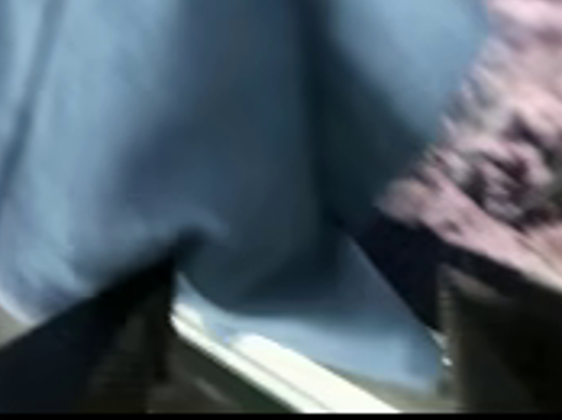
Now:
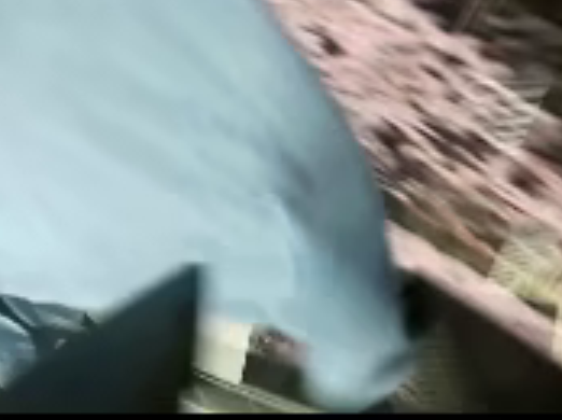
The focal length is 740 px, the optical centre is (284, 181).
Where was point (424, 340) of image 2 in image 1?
on the gripper
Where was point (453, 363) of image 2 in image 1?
on the gripper
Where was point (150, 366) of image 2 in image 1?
on the gripper
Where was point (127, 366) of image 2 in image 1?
on the gripper
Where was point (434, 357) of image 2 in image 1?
on the gripper
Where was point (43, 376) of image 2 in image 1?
on the gripper
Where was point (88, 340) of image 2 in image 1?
on the gripper
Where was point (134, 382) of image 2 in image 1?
on the gripper
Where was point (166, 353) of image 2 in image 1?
on the gripper
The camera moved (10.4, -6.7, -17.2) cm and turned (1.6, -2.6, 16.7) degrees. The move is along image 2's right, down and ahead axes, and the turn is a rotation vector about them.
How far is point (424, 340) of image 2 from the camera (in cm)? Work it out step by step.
Match in image 1: it moves with the camera, so can't triangulate
Estimated depth ≈ 14.7 cm
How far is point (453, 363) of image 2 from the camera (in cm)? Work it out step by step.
Match in image 1: it moves with the camera, so can't triangulate
Estimated depth ≈ 13.0 cm
